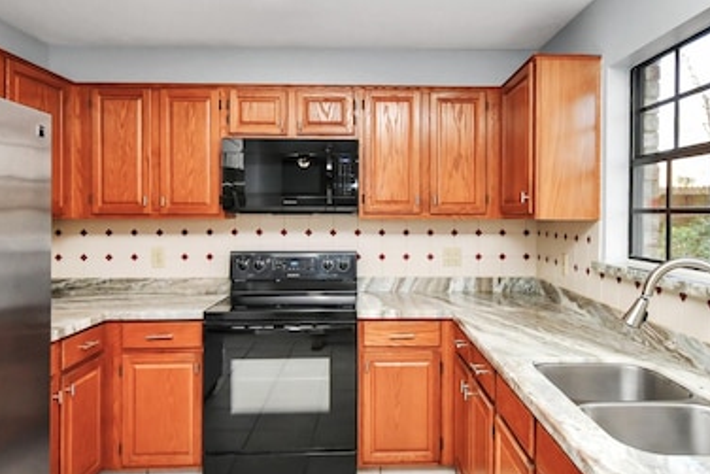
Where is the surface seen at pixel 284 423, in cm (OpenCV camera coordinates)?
(-34, 91, 272)

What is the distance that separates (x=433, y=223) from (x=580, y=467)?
2338 millimetres

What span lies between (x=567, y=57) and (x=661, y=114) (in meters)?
0.50

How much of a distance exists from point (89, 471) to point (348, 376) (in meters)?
1.32

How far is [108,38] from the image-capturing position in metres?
3.15

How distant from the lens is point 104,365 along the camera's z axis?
9.16 ft

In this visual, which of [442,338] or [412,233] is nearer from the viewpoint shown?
[442,338]

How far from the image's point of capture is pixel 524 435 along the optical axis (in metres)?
1.61

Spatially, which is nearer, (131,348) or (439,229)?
(131,348)

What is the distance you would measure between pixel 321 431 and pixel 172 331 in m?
0.89

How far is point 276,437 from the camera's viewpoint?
272cm

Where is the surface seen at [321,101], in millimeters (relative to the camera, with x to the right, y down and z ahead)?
(-181, -781, 3094)

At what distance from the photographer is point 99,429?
9.19ft

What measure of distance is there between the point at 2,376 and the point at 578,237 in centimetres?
247

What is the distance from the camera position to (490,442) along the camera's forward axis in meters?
2.03

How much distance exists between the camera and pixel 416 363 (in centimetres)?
280

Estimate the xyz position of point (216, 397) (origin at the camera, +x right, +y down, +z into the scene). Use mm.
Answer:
(-669, 781, 2724)

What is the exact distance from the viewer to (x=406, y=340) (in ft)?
9.17

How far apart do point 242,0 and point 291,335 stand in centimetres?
161

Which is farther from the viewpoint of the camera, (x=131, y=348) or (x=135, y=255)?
(x=135, y=255)

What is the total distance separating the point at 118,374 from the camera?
2.80 meters
